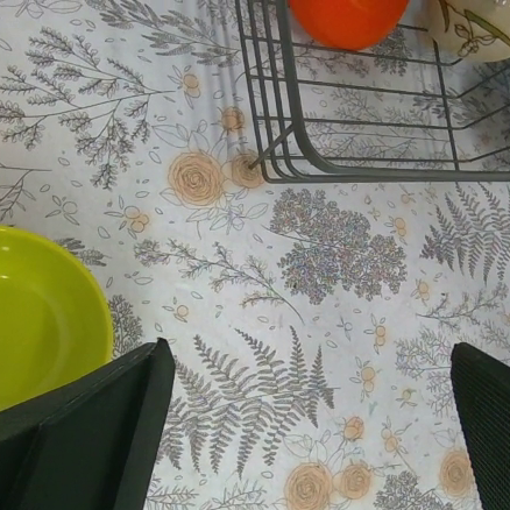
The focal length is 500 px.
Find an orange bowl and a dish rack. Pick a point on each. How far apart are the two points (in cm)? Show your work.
Orange bowl: at (345, 23), depth ≈ 37.1 cm
Dish rack: at (394, 113), depth ≈ 44.7 cm
Gap in the image plane ≈ 6.3 cm
Depth gap = 44.7 - 37.1 = 7.6 cm
Distance = √(gap in the image plane² + depth gap²) = √(6.3² + 7.6²) = 9.9 cm
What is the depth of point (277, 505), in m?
0.352
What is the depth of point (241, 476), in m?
0.342
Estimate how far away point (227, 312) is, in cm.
35.1
